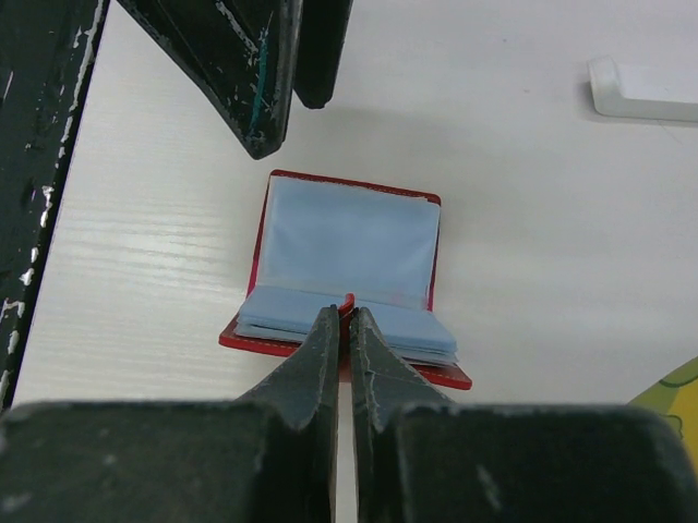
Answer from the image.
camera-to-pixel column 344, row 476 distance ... 9 cm
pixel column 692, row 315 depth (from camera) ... 29 cm
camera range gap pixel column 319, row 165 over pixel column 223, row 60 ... 14 cm
